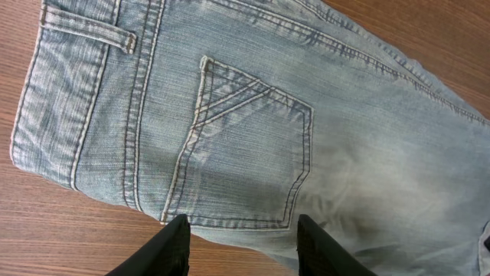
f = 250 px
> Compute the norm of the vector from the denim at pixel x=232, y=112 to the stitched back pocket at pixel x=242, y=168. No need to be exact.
51 mm
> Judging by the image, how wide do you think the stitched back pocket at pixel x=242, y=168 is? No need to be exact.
119 mm
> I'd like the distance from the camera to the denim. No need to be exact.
213 mm
